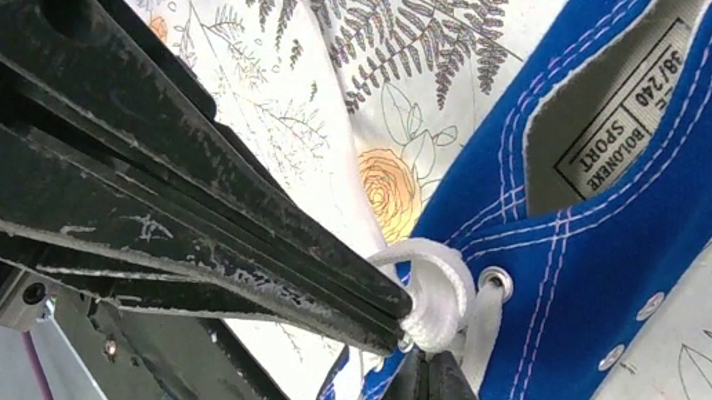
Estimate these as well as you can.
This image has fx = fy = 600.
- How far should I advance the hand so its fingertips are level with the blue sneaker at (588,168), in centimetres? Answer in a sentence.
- The gripper's remaining advance to be level with the blue sneaker at (588,168) is 5.3 cm.
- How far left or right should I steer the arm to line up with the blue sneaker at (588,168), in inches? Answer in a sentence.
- Centering the tool tip on the blue sneaker at (588,168) calls for a sideways translation of 1.8 in right.
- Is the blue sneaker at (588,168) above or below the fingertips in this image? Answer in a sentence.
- The blue sneaker at (588,168) appears above the fingertips in the image.
